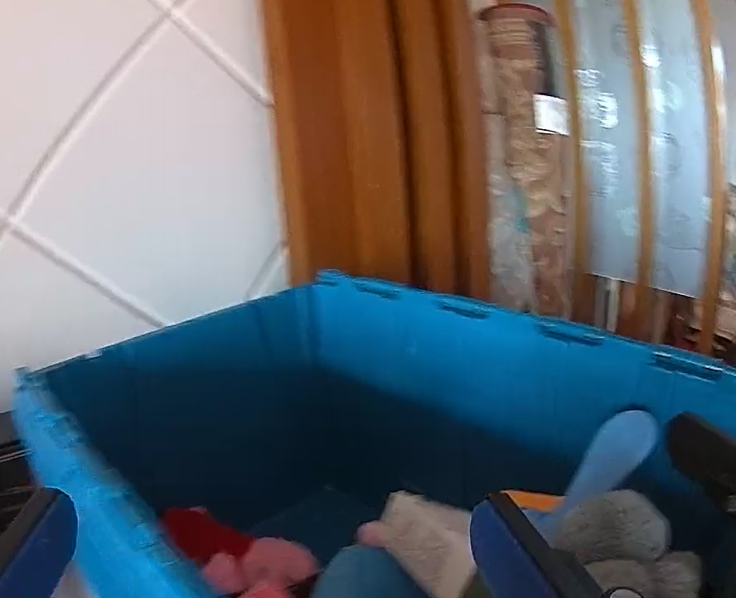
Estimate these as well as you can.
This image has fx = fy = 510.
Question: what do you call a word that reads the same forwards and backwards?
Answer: It's called a palindrome.

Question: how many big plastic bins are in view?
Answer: There is one big plastic bin.

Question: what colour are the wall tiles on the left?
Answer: The wall tiles are white.

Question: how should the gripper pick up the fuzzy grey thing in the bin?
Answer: Close gently around its soft body and lift slowly, in case it's caught on the items next to it.

Question: Find the difference in distance from the camera, the surface at <137, 280> versus the blue plastic bin @ <438, 364>.
Answer: Taking the blue plastic bin @ <438, 364> as the reference, the surface at <137, 280> is farther away by 20.0 cm.

